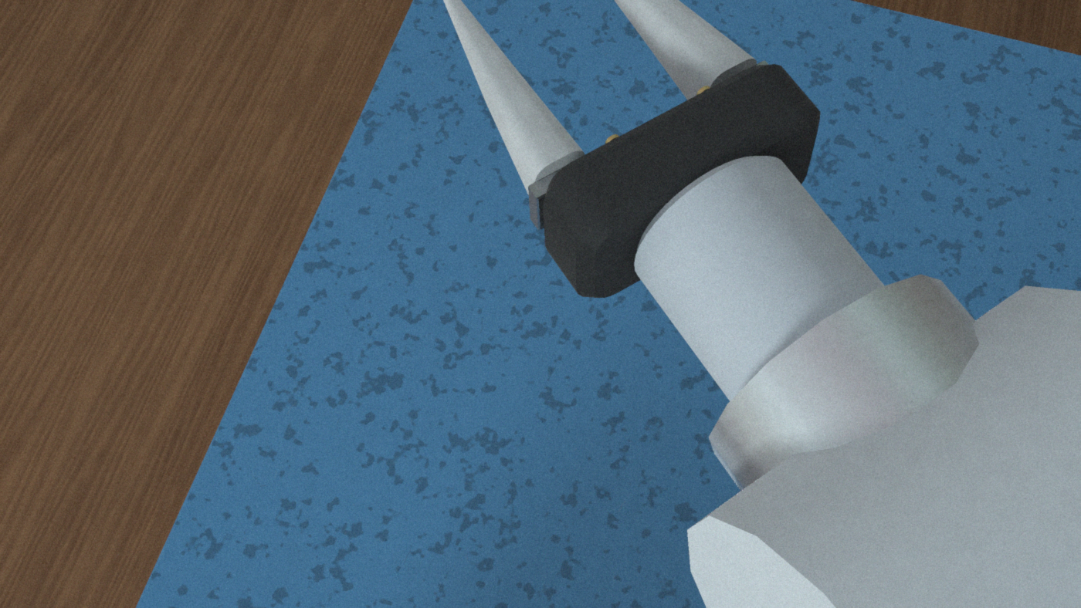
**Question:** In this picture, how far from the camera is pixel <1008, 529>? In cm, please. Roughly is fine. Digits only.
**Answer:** 35

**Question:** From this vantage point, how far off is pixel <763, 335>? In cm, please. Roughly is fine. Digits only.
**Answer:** 41

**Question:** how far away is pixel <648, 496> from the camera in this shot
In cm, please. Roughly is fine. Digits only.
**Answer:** 75

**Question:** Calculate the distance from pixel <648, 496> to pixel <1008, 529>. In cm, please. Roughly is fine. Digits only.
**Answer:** 40

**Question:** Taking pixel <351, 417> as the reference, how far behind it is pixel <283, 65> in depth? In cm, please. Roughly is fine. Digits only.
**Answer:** 100

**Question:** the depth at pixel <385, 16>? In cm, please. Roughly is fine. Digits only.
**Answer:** 180

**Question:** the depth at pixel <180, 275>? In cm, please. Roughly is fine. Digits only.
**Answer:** 163

